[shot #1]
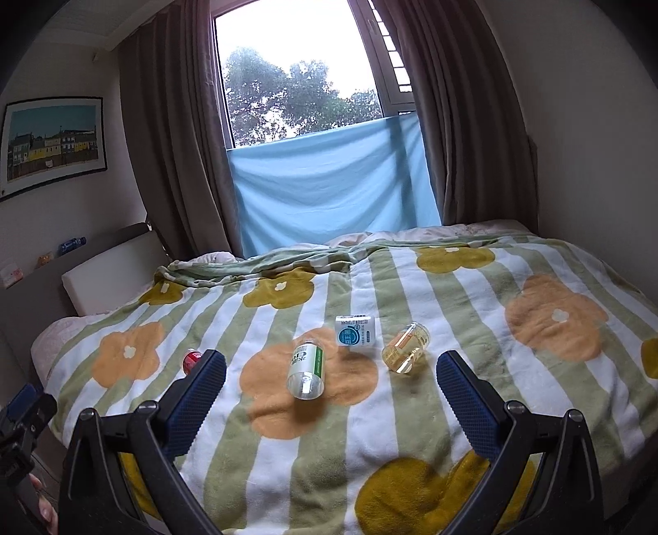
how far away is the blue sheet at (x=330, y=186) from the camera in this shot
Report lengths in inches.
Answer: 47.2
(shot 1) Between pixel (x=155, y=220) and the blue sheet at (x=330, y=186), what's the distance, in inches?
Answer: 36.2
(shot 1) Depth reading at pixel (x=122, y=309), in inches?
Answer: 25.5
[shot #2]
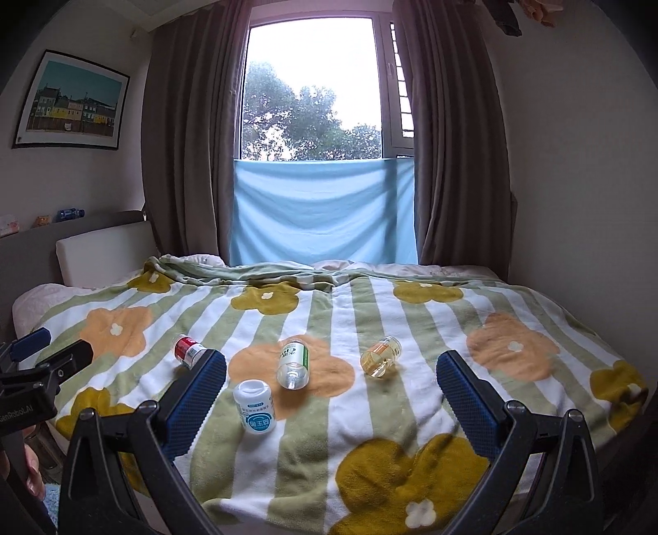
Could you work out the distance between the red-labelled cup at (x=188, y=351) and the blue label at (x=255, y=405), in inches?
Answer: 8.6
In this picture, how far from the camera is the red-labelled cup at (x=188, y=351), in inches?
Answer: 16.8
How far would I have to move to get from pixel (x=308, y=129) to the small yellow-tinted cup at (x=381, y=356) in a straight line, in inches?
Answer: 47.7
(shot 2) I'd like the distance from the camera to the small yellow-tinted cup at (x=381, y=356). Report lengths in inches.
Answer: 17.3
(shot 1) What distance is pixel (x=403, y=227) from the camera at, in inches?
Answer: 52.7
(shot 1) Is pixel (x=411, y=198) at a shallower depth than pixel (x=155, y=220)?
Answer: no
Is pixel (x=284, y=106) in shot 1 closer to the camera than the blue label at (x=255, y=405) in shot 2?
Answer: no
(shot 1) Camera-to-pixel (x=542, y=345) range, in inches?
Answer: 12.4
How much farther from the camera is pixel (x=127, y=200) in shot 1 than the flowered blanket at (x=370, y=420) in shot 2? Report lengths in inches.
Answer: 23.9
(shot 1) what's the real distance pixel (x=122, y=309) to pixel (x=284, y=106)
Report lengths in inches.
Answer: 45.3
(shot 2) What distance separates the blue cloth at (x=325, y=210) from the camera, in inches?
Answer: 51.7
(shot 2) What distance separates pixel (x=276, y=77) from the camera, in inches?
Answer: 40.3
